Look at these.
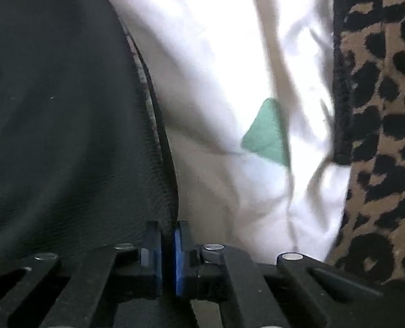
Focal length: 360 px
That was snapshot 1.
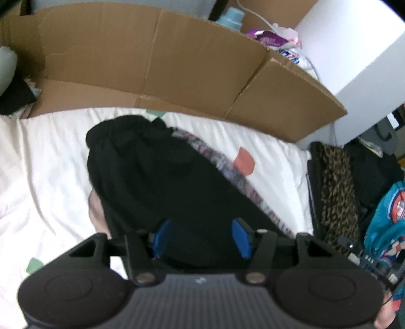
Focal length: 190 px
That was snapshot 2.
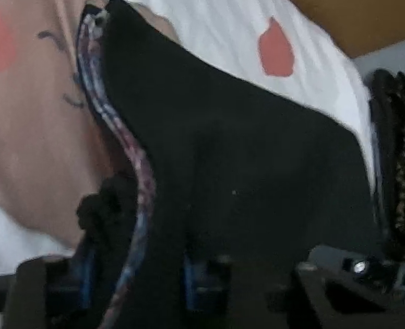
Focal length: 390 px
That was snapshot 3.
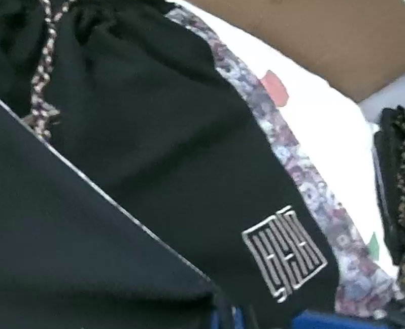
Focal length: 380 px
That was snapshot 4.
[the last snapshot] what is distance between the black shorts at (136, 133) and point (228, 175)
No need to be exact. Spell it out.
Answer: four inches
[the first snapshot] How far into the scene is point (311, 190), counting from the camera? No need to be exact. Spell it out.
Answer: eight inches
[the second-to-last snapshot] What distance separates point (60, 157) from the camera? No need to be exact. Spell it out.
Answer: seven inches
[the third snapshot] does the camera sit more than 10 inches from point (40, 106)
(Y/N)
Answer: N
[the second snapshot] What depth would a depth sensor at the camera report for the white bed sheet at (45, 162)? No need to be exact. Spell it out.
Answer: ten inches
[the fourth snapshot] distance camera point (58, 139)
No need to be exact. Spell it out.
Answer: eleven inches
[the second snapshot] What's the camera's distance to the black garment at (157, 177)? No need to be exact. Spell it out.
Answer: twelve inches
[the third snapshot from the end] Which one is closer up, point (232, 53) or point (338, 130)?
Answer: point (232, 53)
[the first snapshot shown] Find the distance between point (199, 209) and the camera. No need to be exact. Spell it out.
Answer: eight inches
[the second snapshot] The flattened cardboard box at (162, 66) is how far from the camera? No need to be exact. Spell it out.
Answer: thirteen inches
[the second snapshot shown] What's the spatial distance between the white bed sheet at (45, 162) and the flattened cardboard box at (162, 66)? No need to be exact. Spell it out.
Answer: twelve inches
